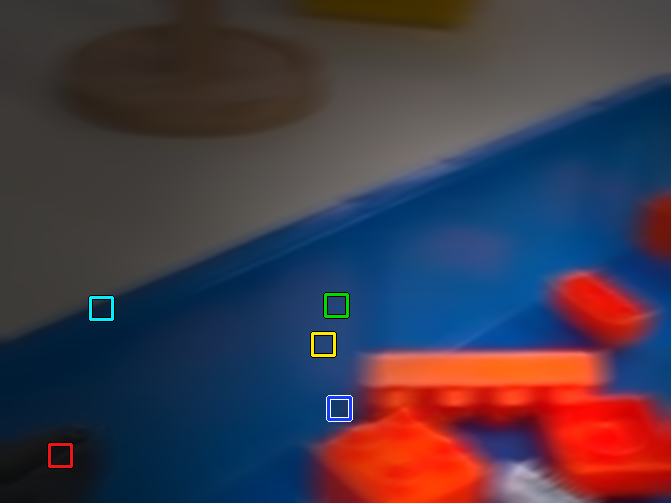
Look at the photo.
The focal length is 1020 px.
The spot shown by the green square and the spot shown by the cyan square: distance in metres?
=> 0.071
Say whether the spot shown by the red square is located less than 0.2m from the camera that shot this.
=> Yes.
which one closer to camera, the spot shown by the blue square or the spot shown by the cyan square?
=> spot shown by the cyan square
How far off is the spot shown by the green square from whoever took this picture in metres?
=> 0.271
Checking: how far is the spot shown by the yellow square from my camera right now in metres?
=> 0.273
